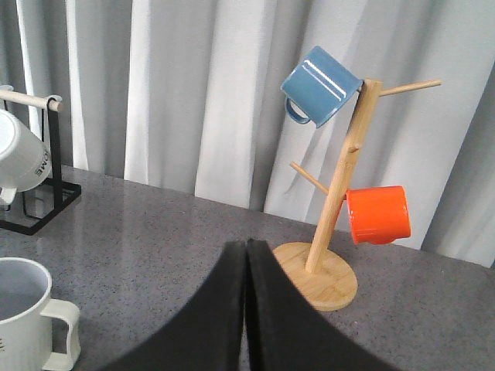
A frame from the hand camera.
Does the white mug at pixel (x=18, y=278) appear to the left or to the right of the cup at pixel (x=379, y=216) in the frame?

left

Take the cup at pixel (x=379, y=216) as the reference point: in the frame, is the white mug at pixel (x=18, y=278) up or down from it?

down

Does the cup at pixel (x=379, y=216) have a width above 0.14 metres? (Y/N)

N

